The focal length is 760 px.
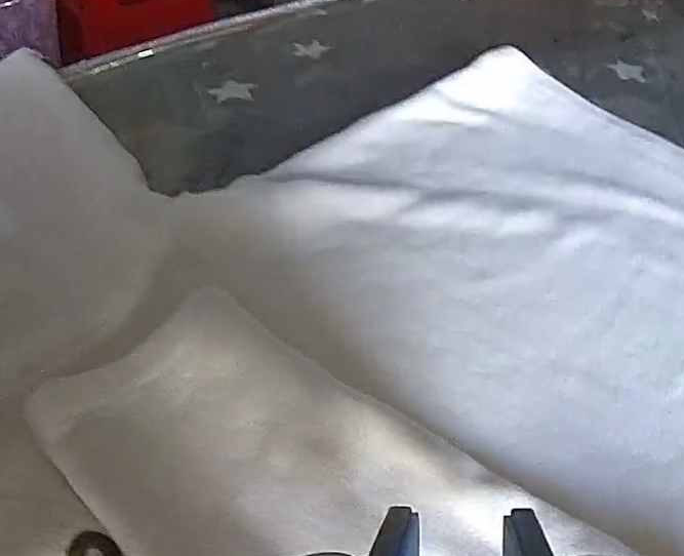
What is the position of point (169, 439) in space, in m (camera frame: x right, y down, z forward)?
(-0.049, 0.044, 0.203)

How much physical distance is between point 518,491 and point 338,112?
0.746ft

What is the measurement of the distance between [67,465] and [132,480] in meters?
0.019

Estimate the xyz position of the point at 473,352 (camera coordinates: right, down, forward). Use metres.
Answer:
(0.042, 0.024, 0.238)

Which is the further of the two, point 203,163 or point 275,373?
point 203,163

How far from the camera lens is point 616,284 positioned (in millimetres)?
261

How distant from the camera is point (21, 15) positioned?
1515mm

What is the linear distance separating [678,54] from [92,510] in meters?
0.428

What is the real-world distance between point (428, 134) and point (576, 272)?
0.105 m

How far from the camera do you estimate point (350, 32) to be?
17.50 inches

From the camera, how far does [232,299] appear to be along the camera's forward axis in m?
0.246

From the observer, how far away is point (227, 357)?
0.222 metres

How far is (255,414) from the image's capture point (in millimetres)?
209

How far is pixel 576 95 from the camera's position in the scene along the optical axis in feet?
1.190

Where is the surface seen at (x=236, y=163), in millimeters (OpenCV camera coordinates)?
(-47, -51, 332)

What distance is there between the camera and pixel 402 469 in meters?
0.197

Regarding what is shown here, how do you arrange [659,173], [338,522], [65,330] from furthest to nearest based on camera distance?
1. [659,173]
2. [65,330]
3. [338,522]

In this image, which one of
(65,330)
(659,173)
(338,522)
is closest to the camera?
(338,522)

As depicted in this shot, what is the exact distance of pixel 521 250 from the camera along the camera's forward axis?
276mm

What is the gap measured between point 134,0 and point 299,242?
1661 mm

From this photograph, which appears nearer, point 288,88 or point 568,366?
point 568,366

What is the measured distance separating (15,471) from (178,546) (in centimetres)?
5.2
